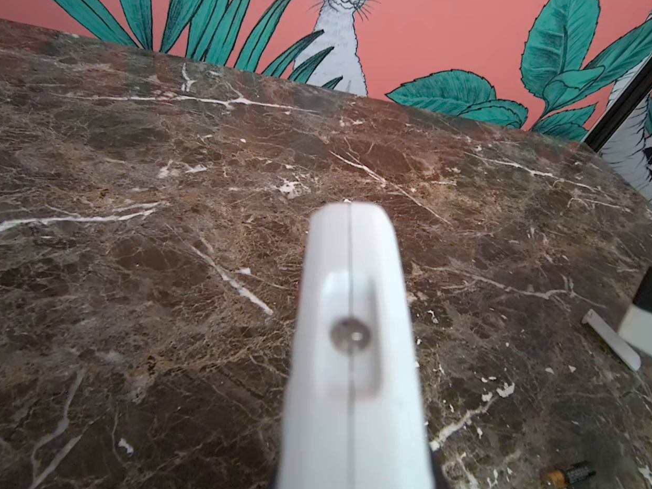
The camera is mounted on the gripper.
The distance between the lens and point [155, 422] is 21.4cm.
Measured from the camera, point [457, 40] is 57.6cm away.
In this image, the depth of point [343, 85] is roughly 59.7cm.
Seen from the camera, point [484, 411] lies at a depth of 26.7cm.
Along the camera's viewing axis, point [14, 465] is 19.0cm out.
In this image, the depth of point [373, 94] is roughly 61.9cm.
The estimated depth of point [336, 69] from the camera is 57.6cm.
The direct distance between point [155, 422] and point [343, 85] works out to 53.6cm.
